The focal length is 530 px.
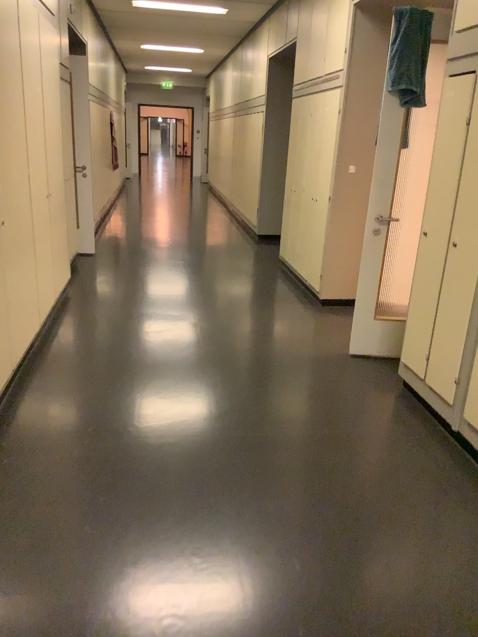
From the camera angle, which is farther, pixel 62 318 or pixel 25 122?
pixel 62 318

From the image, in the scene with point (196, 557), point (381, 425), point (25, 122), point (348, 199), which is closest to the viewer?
point (196, 557)

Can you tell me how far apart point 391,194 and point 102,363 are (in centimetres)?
217

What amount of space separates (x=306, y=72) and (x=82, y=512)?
170 inches

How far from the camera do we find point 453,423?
2645mm

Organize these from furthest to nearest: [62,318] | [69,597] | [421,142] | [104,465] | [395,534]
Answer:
1. [62,318]
2. [421,142]
3. [104,465]
4. [395,534]
5. [69,597]

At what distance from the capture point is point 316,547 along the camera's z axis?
1967mm

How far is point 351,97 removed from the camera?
4.32 metres

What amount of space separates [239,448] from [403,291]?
254cm

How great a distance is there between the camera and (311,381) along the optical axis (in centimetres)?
330

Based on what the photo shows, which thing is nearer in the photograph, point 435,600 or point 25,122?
point 435,600

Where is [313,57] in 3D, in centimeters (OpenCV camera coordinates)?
(68, -227, 473)

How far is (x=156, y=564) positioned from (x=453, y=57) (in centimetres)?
262

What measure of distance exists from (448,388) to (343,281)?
2.13 meters

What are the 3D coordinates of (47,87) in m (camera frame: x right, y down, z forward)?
(-1.38, -1.62, 3.83)

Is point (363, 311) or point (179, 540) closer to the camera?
point (179, 540)

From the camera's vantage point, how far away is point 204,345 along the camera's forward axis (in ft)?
12.3

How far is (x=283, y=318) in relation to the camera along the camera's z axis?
4352 millimetres

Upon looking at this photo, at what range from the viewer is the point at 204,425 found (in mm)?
2742

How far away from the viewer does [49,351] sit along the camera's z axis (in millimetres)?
3473

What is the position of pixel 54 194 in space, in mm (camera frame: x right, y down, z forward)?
(-1419, -910, 4102)

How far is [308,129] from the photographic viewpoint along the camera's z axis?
493 cm

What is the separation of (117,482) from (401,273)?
319 centimetres
